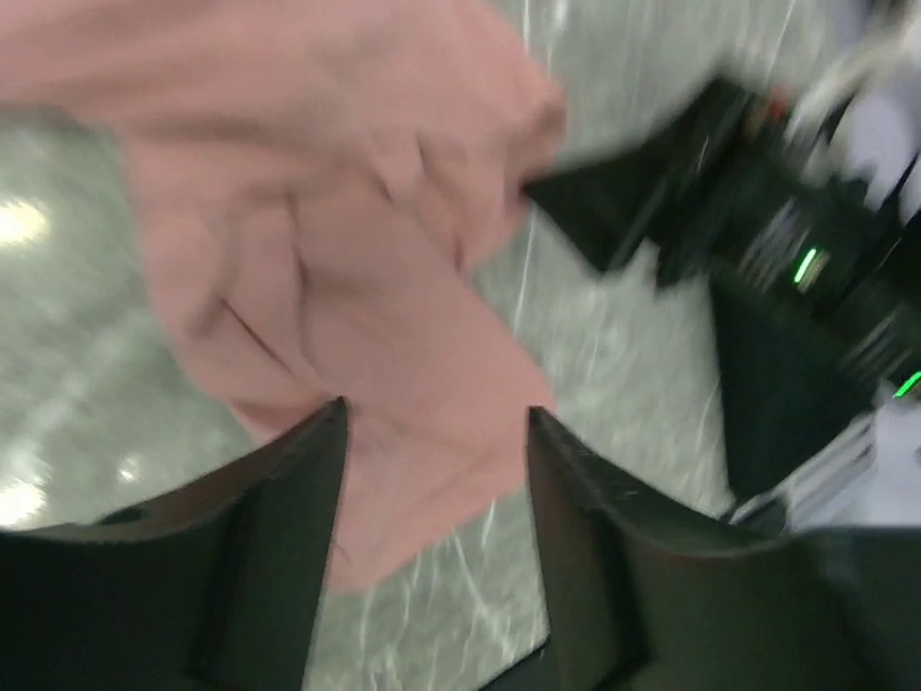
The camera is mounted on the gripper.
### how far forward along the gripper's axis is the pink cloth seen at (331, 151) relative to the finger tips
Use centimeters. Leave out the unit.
17.5

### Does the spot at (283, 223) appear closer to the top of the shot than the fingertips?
yes

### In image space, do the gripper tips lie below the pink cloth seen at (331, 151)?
yes

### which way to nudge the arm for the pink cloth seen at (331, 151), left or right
left

